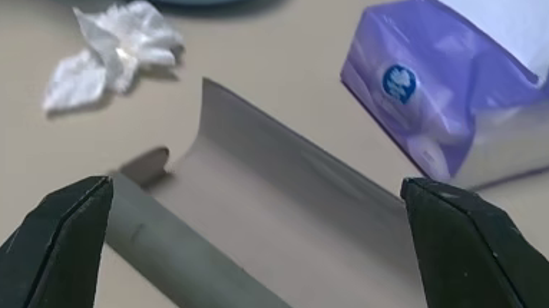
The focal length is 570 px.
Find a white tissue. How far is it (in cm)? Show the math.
Position in the image: (131, 39)
Opposite edges: (59, 63), (178, 33)
Span in pixels = sqrt((178 - 59)^2 + (63 - 33)^2) = 123 px
Actual span: about 7.9 cm
Distance = focal length * actual span / span in pixels = 570 * 7.9 / 123 = 36.6 cm
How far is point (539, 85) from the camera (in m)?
0.308
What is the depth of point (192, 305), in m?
0.241
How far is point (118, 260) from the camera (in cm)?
26.0
